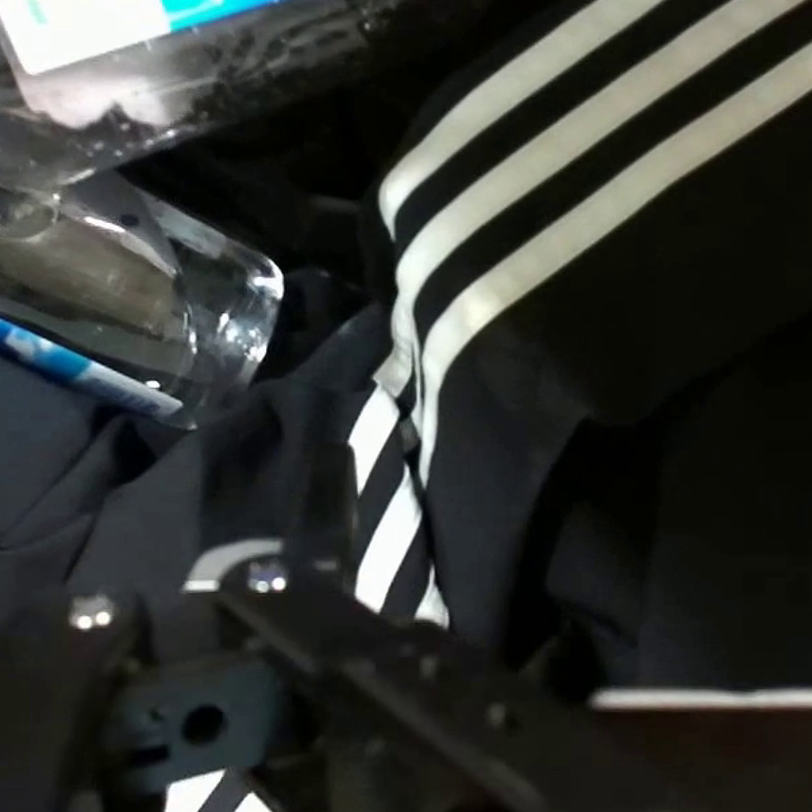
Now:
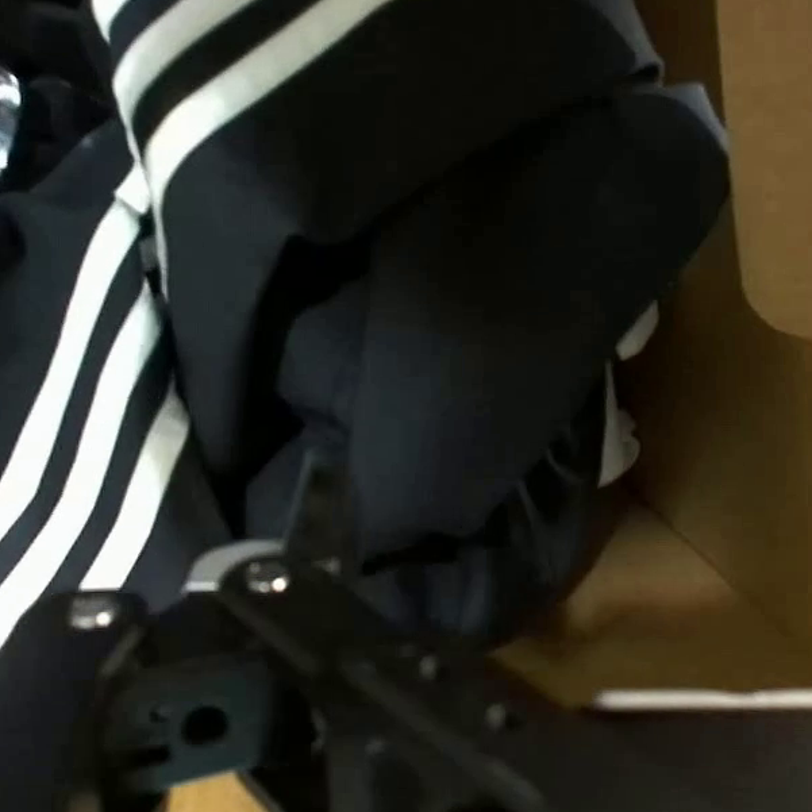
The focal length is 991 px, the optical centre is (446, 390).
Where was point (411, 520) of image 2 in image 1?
hidden
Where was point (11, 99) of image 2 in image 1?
[273, 290]
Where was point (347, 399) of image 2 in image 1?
[629, 597]
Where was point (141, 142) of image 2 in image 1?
[423, 323]
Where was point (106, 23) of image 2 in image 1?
[391, 210]
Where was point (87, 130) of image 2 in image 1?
[345, 317]
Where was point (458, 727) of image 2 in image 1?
on the gripper
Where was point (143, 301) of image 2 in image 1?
[405, 487]
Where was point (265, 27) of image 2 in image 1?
[556, 206]
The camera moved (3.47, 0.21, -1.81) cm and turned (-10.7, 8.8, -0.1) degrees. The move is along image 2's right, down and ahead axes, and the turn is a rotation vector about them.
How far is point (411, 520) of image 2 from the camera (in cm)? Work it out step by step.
In image 1: hidden, so can't triangulate
Depth: about 28.2 cm
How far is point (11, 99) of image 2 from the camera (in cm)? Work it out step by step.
In image 1: (273, 290)
Lens distortion: small
Without the rotation = (273, 290) rotated by (10.7, -8.8, 0.1) degrees = (100, 88)
Parallax in x = 100 - 11 = 89 px
Pixels from centre = 100 - 446 = -346 px
Depth = (focal length * move right - pixels from centre * move ahead) / parallax = (991 * 3.47 - (-346) * (-1.81)) / 89 = (3438.77 - 626.26) / 89 = 2812.51 / 89 = 31.6 cm
